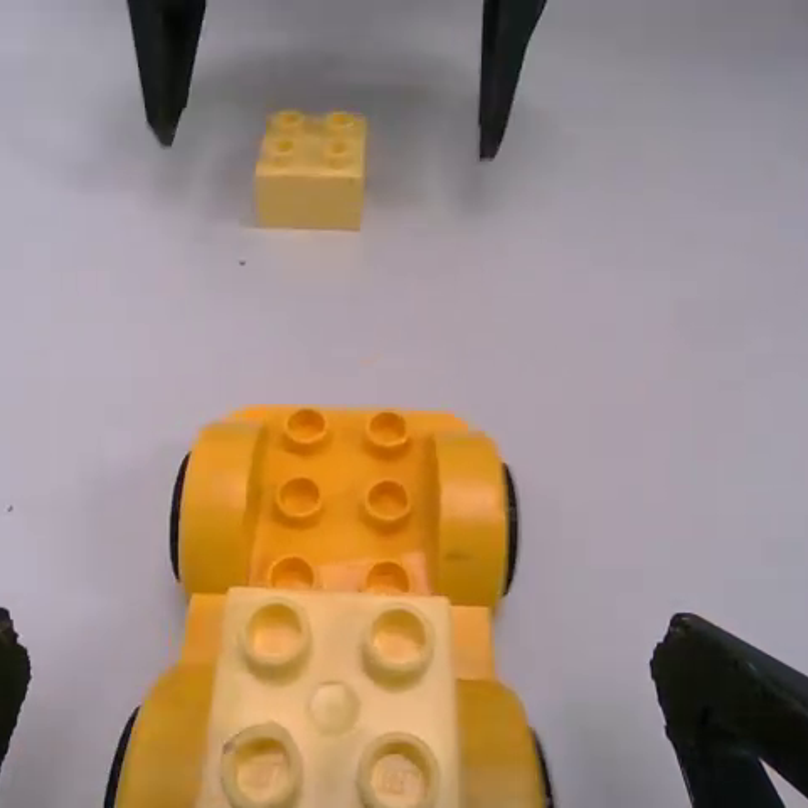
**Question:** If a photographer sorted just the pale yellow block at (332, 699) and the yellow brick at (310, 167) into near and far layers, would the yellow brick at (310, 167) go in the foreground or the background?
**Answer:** the background

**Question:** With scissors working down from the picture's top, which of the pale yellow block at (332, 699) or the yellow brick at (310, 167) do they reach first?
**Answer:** the yellow brick

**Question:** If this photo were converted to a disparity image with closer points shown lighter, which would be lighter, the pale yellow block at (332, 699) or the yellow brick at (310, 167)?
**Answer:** the pale yellow block

